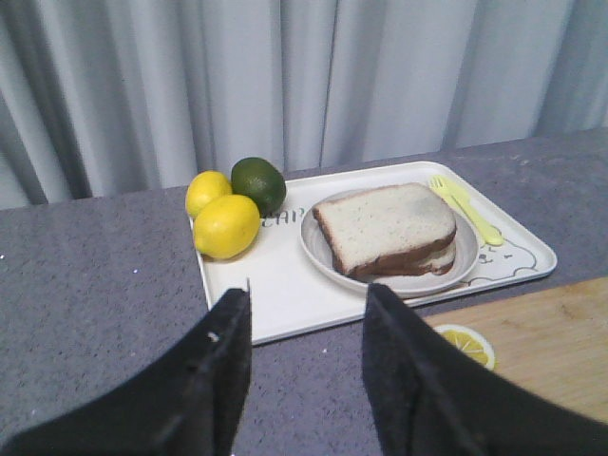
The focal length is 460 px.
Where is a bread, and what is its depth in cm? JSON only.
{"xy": [391, 230], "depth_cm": 47.9}
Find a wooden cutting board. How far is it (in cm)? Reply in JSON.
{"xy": [547, 336], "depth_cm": 40.2}
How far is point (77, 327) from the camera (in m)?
0.432
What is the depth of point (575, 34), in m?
0.764
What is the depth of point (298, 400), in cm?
36.7
